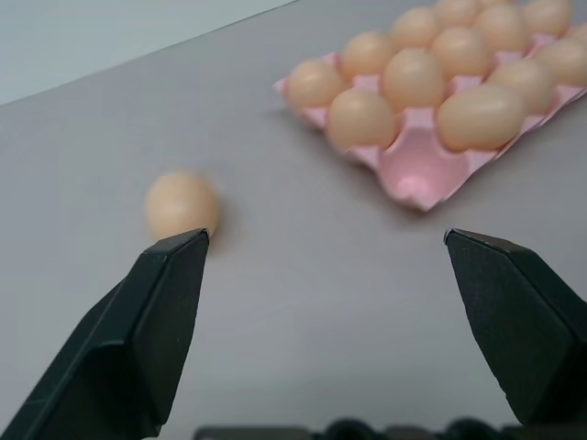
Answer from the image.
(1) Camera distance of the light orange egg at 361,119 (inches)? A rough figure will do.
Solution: 8 inches.
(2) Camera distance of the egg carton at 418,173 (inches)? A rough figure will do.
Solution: 8 inches.
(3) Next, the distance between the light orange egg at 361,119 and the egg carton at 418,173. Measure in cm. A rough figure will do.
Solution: 5 centimeters.
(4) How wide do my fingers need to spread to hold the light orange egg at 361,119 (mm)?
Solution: 39 millimeters.
